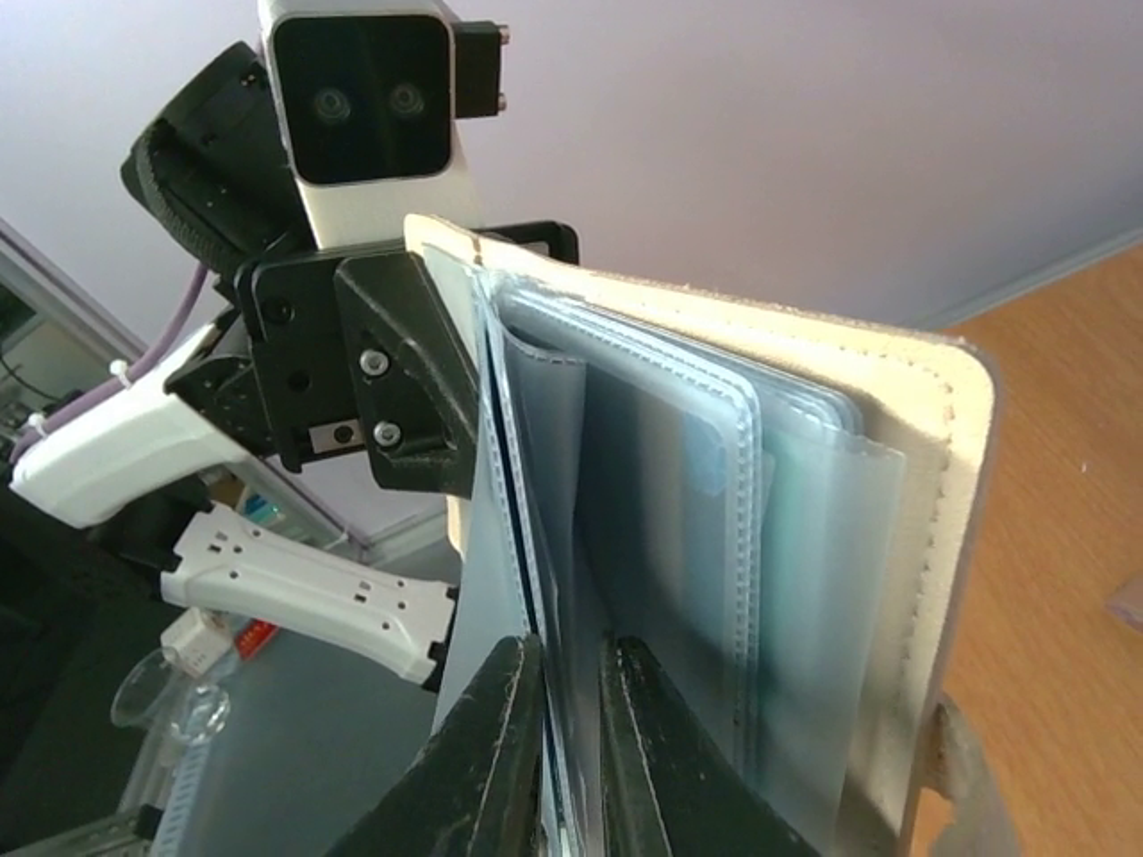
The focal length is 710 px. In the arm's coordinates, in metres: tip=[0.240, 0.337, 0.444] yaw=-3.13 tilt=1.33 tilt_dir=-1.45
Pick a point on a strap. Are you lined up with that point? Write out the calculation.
Strap: pixel (958, 775)
Spot straight below the gripper: (573, 674)
Offset right in the image ≈ 0.042 m
Offset up in the image ≈ -0.015 m
Image right, in the arm's axes = (cos(yaw), sin(yaw)) = (cos(-3.13), sin(-3.13)) = (-1.000, -0.012)
Image up, in the arm's axes = (-sin(yaw), cos(yaw)) = (0.012, -1.000)
Move = offset right * image right + offset up * image up = 0.042 * (-1.000, -0.012) + (-0.015) * (0.012, -1.000) = (-0.042, 0.014) m
New position = tip + move = (0.240, 0.337) + (-0.042, 0.014) = (0.198, 0.351) m
Distance to move = sqrt((-0.042)^2 + 0.014^2) = 0.044 m
Lined up (within 0.02 m)? 0.044 >= 0.02, so no
